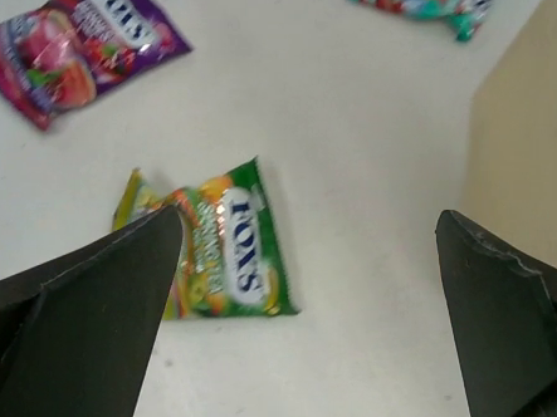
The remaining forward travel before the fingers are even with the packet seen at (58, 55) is 0.289 meters.
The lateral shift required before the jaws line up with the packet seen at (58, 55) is 0.250 meters to the left.
